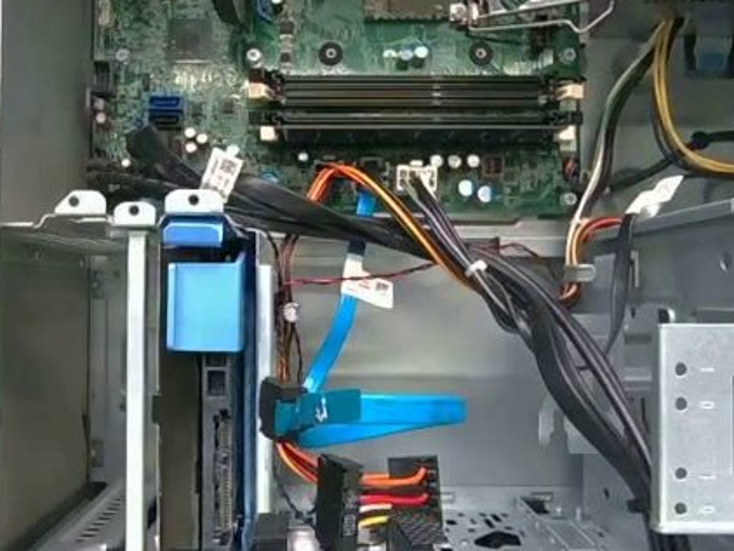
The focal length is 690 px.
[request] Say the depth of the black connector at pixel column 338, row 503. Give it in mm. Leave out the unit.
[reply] 177
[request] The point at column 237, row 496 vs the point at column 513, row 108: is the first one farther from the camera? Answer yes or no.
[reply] No.
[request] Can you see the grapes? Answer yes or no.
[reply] No.
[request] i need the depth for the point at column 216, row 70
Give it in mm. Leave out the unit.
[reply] 342
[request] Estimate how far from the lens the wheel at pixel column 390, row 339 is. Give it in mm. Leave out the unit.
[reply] Can't see any wheel.
